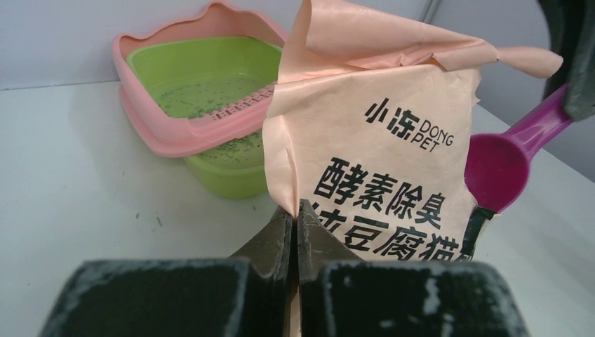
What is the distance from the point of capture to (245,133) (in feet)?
1.169

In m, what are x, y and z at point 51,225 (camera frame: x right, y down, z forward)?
(-0.283, 0.064, 0.342)

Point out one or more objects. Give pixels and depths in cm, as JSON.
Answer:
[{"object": "bag", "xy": [379, 161], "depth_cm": 14.8}]

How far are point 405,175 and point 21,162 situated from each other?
0.484 meters

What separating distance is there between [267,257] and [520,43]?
0.871 m

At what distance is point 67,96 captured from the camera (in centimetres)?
50.0

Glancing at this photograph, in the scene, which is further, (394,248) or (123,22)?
(123,22)

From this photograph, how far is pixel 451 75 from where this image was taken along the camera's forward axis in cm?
14.6

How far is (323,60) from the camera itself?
0.120 m

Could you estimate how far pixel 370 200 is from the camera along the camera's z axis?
155 mm

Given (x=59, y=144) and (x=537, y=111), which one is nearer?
(x=537, y=111)

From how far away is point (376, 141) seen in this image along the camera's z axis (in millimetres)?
143

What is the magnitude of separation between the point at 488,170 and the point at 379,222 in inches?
4.81

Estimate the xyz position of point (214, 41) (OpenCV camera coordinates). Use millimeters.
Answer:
(-163, -247, 578)

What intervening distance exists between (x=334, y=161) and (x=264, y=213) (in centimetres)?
28.2

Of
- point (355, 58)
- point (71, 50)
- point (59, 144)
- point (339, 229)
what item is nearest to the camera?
point (355, 58)

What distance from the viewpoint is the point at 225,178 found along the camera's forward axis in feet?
1.161

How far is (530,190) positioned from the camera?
21.46 inches
